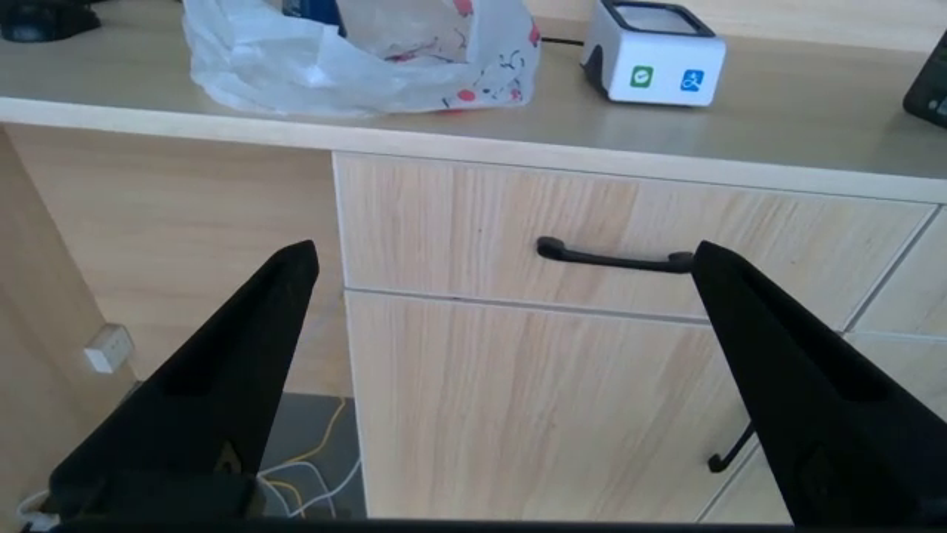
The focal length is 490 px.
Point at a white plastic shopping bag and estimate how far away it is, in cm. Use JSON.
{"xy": [363, 54], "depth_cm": 27.0}
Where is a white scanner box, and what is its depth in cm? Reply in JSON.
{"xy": [657, 48], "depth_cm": 40.0}
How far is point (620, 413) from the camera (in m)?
0.530
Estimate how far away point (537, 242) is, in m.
0.390
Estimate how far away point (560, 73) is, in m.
0.481
